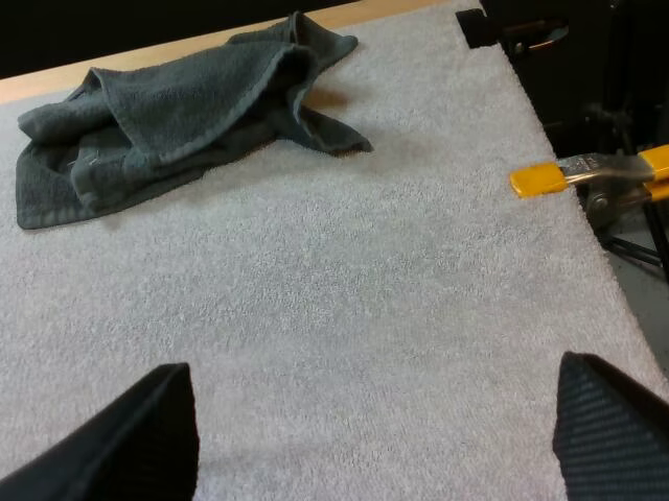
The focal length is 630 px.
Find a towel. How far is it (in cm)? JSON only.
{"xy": [140, 133], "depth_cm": 55.9}
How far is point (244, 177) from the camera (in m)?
0.55
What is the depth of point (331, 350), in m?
0.40
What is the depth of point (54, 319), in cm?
47.5
